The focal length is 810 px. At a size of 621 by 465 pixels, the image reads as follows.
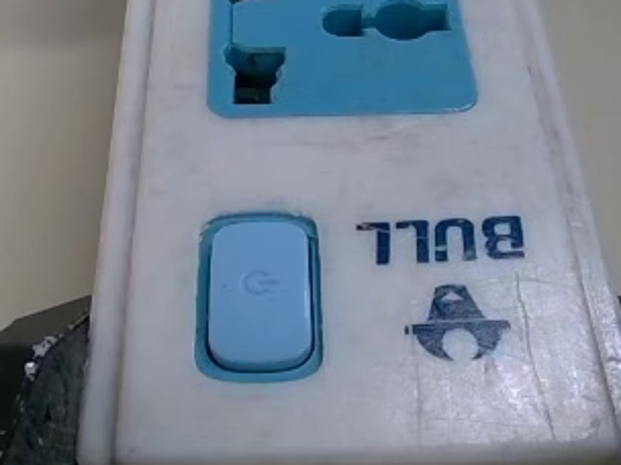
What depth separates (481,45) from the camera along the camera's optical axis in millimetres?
103

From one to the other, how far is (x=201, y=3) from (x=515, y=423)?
0.067 metres

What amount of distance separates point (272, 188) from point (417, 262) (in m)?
0.018

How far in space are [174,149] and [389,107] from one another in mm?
26

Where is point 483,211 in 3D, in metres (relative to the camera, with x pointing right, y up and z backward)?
(0.019, 0.002, -0.089)

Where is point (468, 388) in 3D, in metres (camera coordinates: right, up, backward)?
(0.015, -0.015, -0.078)

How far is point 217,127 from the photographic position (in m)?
0.095

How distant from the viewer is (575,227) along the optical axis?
0.088 metres

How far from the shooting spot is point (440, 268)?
8.5 centimetres

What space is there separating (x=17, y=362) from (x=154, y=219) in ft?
0.076

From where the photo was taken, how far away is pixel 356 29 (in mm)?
110

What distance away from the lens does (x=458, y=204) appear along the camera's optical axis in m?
0.089

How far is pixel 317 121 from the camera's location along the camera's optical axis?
0.314ft

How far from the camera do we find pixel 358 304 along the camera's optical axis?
0.083 metres

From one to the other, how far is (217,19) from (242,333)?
0.045 meters

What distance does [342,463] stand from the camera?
7.4cm

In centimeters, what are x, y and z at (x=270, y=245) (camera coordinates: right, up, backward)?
(-0.4, -0.1, -8.5)
